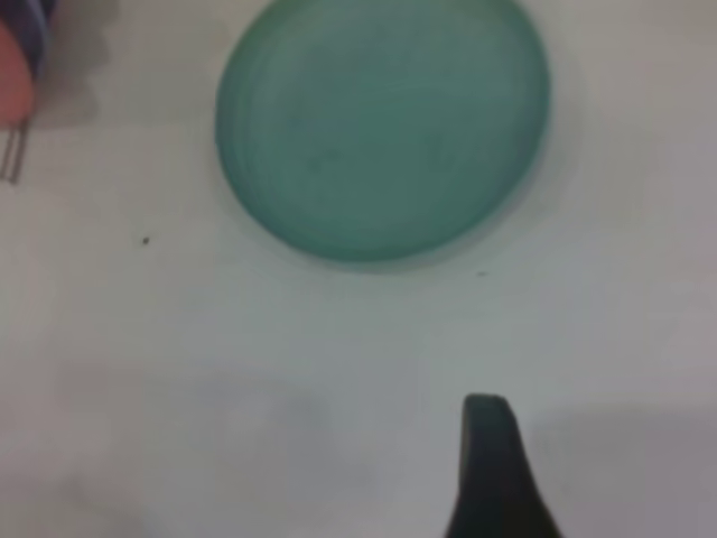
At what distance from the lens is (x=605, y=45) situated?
0.401 meters

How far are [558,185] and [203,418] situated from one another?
0.786 feet

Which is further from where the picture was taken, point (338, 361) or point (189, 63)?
point (189, 63)

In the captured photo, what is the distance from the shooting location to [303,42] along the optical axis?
0.440 m

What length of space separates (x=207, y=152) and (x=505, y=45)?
19.5cm

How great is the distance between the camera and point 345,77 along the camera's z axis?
1.403 feet

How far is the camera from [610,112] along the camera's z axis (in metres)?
0.388

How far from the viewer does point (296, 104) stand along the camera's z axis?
430 mm

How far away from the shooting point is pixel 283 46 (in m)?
0.442

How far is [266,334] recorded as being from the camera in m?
0.395

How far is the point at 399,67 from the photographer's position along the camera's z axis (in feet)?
1.382

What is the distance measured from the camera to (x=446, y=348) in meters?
0.370

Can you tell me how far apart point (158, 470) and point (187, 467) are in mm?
18

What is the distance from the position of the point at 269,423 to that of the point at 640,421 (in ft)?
0.633

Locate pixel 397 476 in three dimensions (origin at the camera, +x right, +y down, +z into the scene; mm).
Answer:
(23, 106, 358)

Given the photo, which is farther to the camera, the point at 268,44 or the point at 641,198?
the point at 268,44

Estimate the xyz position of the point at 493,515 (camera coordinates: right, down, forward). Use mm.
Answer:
(18, 31, 88)

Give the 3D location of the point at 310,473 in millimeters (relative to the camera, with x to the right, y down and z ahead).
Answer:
(-22, 107, 368)

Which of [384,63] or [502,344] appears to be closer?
[502,344]

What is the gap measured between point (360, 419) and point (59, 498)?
0.596 ft

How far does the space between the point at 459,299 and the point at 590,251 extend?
0.243 ft
